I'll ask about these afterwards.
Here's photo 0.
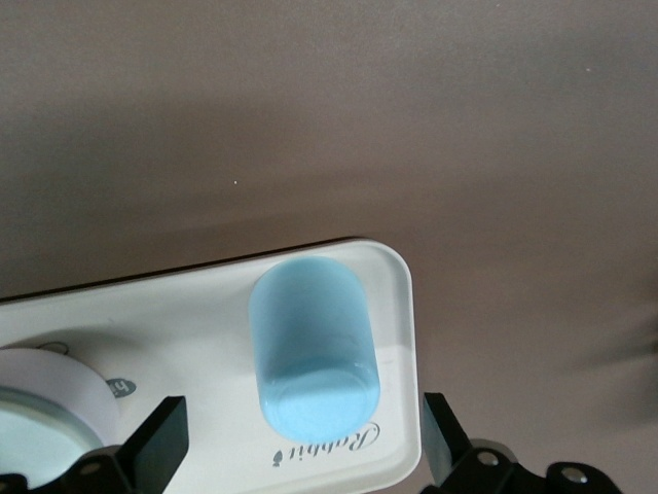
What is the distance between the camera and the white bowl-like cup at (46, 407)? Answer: Estimated at 8.0 in.
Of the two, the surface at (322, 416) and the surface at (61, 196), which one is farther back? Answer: Probably the surface at (61, 196).
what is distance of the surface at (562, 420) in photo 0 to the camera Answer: I'd say 13.4 in.
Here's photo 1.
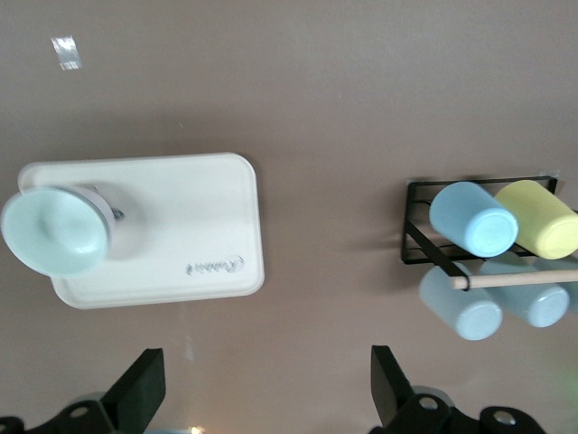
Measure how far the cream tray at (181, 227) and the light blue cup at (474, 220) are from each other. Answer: They're about 14.8 in apart.
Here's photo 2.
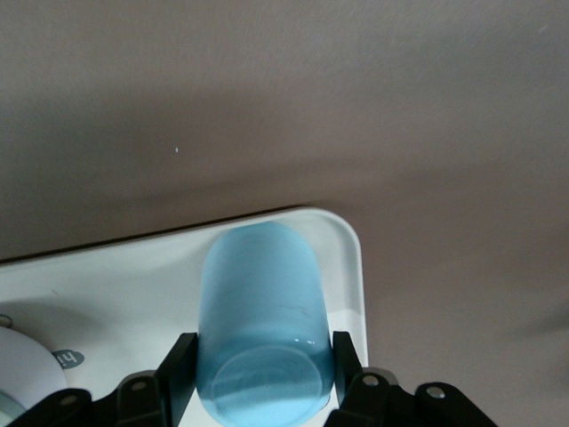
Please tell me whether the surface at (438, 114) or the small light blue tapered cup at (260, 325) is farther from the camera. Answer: The surface at (438, 114), I'd say.
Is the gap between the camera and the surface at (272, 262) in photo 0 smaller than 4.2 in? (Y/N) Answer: N
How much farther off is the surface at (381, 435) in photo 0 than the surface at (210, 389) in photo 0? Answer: 1.6 in more distance.
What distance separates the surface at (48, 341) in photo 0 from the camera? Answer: Roughly 9.4 in from the viewpoint.
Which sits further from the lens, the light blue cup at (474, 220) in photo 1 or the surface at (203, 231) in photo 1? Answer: The surface at (203, 231) in photo 1, by depth.
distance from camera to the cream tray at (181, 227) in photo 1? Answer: Around 19.8 in.
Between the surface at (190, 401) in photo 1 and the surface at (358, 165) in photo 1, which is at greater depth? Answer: The surface at (190, 401) in photo 1 is more distant.
